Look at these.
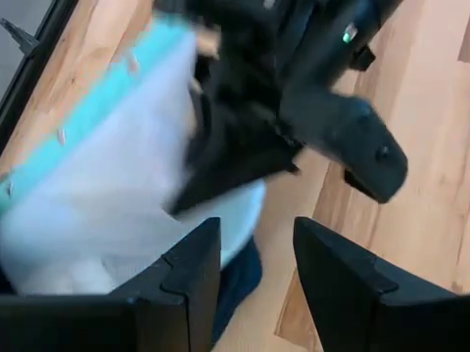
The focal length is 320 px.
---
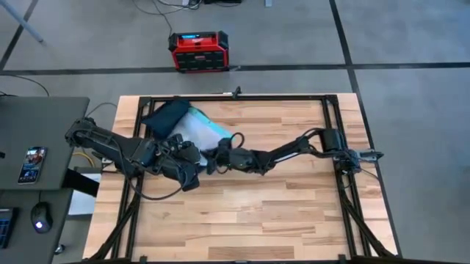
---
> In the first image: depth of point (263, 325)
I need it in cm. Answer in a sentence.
Point (263, 325) sits 30.9 cm from the camera.
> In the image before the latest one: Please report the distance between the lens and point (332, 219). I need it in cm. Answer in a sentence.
From the lens, point (332, 219) is about 32.0 cm away.
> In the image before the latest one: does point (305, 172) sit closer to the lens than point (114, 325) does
no
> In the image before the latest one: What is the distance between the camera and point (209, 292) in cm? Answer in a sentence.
The depth at point (209, 292) is 8.0 cm.
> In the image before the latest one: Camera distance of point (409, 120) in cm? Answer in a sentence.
The distance between the lens and point (409, 120) is 32.8 cm.
